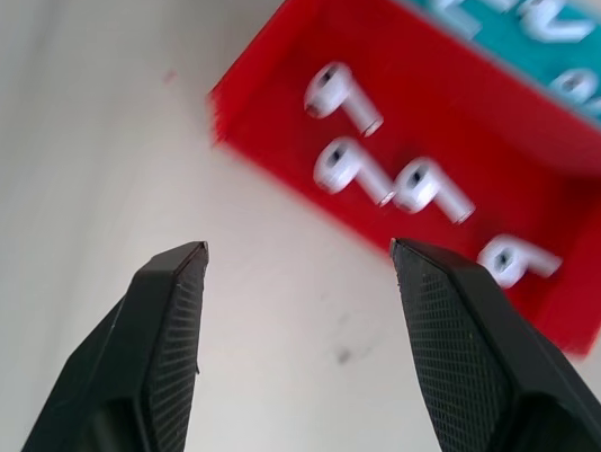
is pixel column 456, row 195 further away than 30 cm from cam
Reply YES or NO. NO.
is pixel column 356, row 191 further away than 10 cm from cam
Reply YES or NO. YES.
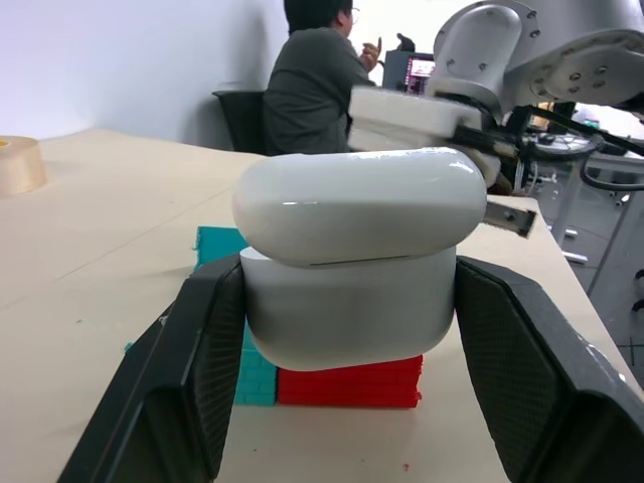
is pixel column 51, row 275 further away than 20 cm from cam
Reply YES or NO. YES.
is pixel column 133, row 287 further away than 15 cm from cam
Reply YES or NO. YES.
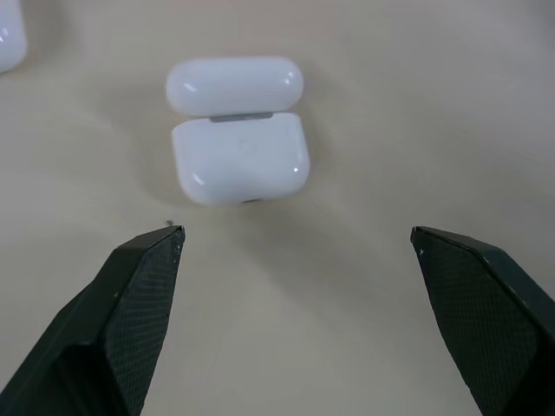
is pixel column 473, row 384 further away than 4 cm from cam
Reply YES or NO. YES.
is pixel column 476, row 285 further away than 20 cm from cam
Reply YES or NO. NO.
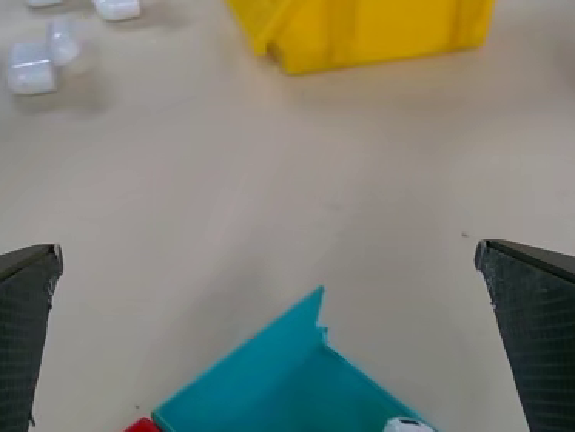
is pixel column 16, row 292 further away than 4 cm from cam
Reply YES or NO. YES.
is pixel column 298, row 16 further away than 22 cm from cam
Reply YES or NO. YES.
